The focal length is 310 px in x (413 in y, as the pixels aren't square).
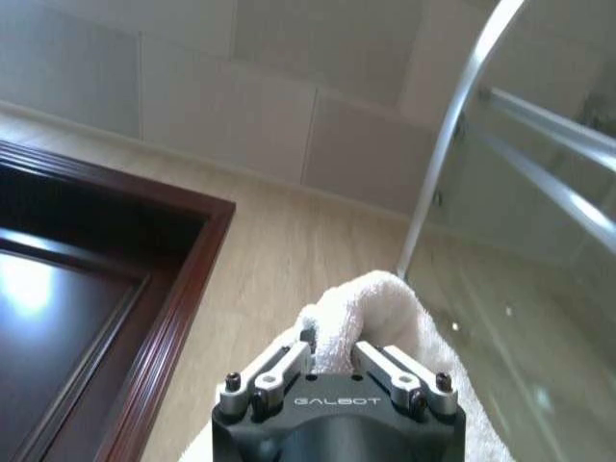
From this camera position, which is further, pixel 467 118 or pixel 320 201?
pixel 320 201

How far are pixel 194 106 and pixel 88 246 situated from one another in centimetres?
48.1

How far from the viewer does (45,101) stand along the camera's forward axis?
1.100m

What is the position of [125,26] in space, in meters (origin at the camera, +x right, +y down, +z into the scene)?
(-0.605, -0.512, 1.012)

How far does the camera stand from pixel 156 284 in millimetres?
870

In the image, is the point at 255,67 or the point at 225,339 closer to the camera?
the point at 225,339

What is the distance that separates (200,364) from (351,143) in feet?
2.558

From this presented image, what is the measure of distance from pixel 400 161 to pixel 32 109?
4.396 ft

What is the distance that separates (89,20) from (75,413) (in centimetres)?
92.2

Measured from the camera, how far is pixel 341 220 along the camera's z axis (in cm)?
112.8

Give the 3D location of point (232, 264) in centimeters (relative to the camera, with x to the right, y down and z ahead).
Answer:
(-20.8, 5.6, 82.8)

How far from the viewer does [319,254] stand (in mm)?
953

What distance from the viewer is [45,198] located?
35.54 inches

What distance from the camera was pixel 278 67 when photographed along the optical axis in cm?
105.1

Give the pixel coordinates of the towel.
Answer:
[372, 303]

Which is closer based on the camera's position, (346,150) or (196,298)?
(196,298)

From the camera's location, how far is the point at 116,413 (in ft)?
1.629

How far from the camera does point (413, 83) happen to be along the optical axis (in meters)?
1.061
